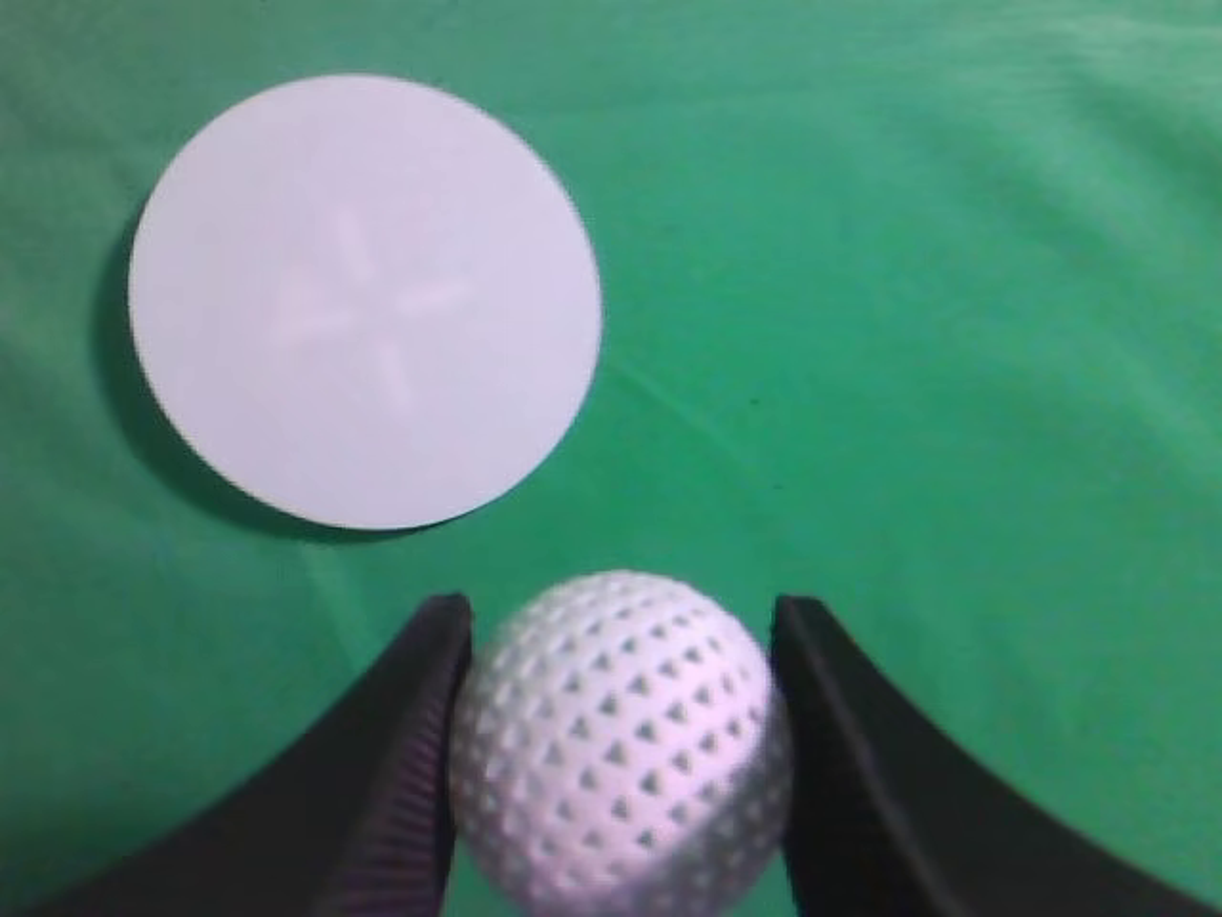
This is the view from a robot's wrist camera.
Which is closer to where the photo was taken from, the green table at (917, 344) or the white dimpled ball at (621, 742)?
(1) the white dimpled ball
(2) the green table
1
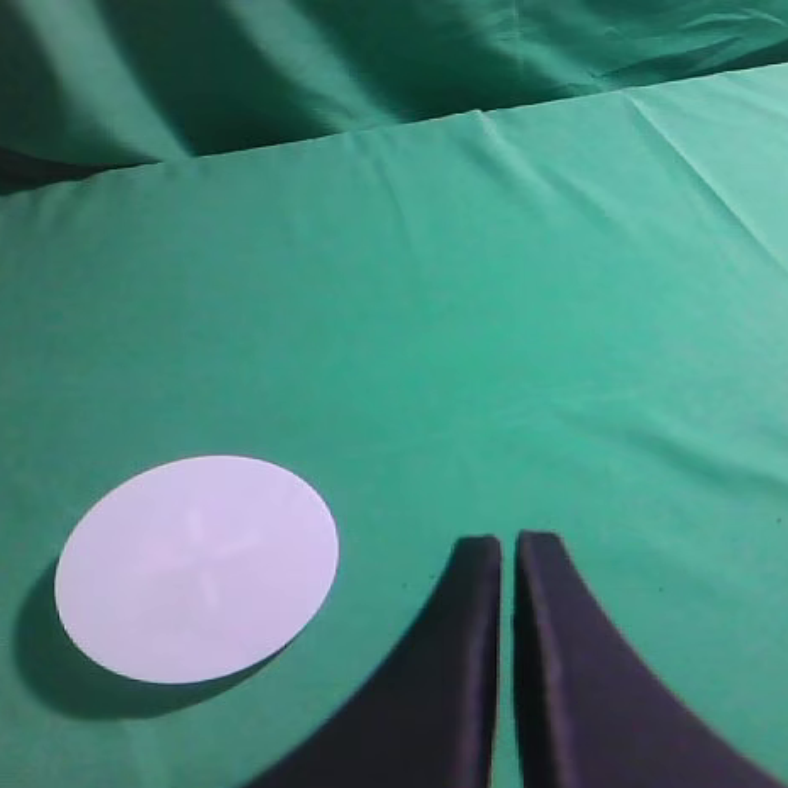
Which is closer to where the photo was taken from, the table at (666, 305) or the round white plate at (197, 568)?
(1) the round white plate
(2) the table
1
